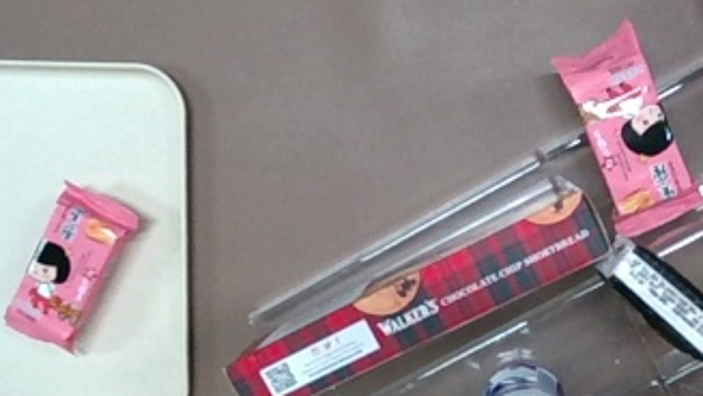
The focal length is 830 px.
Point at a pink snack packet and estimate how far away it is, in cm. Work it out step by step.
Location: (87, 231)
Edges: (36, 335), (106, 197)
Size in pixels = sqrt((106 - 36)**2 + (335 - 197)**2) = 155 px
True size ~ 11.1 cm
Depth = focal length * true size / size in pixels = 830 * 11.1 / 155 = 59.4 cm
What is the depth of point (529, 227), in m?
0.475
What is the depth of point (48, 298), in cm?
57.9
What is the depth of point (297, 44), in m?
0.577
